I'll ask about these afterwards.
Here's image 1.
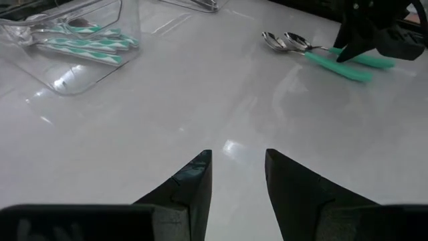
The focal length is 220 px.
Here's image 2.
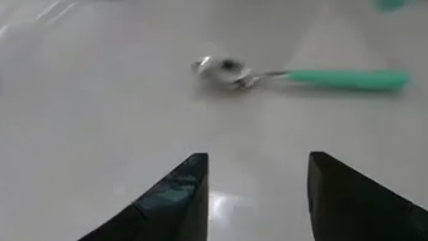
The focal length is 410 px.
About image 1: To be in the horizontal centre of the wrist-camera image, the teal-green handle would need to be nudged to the left.
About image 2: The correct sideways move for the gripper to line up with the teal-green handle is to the right.
